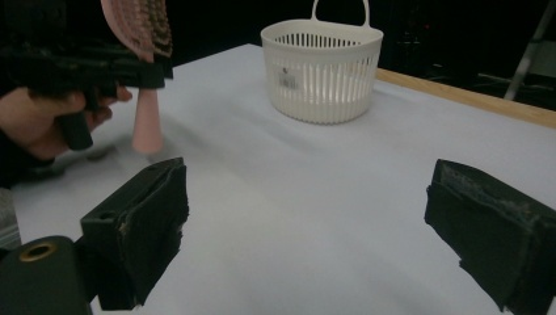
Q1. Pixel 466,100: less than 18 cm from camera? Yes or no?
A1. no

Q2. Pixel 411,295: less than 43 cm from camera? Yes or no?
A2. yes

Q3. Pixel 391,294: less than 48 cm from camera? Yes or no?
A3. yes

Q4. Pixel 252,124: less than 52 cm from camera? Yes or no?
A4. yes

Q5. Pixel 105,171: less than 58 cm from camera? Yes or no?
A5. yes

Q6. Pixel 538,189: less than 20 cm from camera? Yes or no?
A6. no

